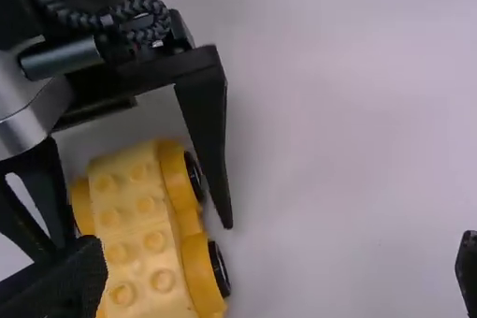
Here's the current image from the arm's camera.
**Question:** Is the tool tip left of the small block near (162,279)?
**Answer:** No.

